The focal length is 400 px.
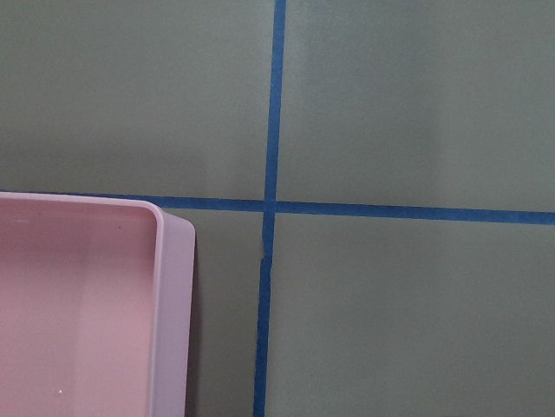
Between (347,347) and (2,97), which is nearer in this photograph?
(347,347)

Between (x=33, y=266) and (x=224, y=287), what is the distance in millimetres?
176

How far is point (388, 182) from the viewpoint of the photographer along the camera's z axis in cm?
34.3

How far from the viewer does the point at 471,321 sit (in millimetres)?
331

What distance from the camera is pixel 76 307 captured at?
356 mm

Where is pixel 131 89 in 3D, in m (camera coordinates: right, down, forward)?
(-0.135, -0.107, 0.367)

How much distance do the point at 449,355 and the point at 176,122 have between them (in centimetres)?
30.8

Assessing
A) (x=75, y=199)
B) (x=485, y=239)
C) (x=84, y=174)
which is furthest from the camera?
(x=84, y=174)

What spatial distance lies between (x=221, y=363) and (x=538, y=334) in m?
0.264

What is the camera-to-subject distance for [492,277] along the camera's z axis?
0.332 meters

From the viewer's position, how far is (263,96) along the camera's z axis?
14.02 inches

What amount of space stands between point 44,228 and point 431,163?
34.7cm

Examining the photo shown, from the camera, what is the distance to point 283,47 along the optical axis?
14.07 inches

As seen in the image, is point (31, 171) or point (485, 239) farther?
point (31, 171)

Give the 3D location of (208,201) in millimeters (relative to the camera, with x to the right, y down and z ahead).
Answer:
(-62, -5, 355)

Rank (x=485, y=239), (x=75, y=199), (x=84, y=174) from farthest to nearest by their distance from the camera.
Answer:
(x=84, y=174), (x=485, y=239), (x=75, y=199)

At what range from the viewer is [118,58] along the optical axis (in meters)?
0.369

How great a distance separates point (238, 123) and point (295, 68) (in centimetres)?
7.0

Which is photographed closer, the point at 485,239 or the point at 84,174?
the point at 485,239

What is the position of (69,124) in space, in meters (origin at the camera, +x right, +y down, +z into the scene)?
(-0.193, -0.076, 0.369)

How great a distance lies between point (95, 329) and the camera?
35.3 centimetres

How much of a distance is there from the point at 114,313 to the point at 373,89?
0.980 ft

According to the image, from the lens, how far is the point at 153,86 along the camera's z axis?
36.5 centimetres
